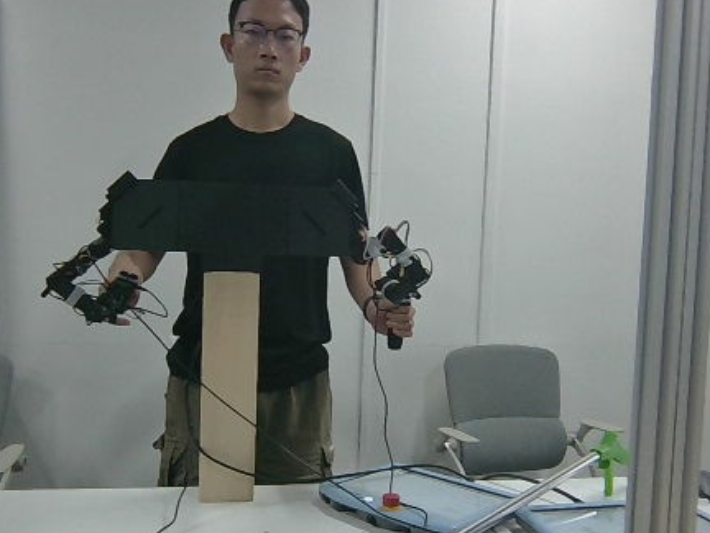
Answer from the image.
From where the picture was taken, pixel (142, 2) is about 2.46 metres away.
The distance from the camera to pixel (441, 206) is 2.73 metres.
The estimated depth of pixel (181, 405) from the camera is 1.69 metres.
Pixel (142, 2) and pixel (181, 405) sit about 1.43 metres from each other.
